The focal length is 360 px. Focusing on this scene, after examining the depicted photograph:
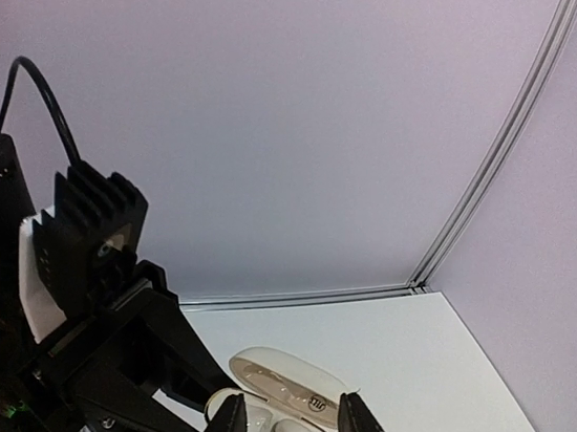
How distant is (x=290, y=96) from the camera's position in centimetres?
43.5

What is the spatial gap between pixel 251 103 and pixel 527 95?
20.25 inches

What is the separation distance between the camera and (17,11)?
0.254m

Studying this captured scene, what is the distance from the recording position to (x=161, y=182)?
0.449 meters

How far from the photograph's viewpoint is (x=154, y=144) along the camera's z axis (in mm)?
413

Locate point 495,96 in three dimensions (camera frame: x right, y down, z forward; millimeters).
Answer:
(368, -214, 540)

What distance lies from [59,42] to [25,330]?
309mm

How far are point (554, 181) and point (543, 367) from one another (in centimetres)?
33.9

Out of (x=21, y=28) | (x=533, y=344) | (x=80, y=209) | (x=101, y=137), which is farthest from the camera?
(x=533, y=344)

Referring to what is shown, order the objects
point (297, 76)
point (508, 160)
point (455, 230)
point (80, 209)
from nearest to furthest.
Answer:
1. point (80, 209)
2. point (297, 76)
3. point (508, 160)
4. point (455, 230)

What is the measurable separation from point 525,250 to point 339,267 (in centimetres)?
36.6

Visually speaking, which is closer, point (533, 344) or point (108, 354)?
point (108, 354)

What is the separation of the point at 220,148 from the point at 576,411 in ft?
2.405

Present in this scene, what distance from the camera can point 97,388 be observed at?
11.7 centimetres

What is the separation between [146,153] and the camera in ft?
1.367

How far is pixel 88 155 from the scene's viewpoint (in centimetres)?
38.9

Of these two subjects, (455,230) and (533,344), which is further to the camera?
(455,230)

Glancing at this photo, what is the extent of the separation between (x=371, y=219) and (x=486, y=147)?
27.3 cm

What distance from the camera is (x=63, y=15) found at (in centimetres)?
28.0

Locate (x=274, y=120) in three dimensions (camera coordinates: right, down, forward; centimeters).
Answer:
(-1.8, -12.3, 44.8)

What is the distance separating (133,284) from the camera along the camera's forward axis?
0.552 ft

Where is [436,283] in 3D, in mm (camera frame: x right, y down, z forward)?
(342, 154, 767)
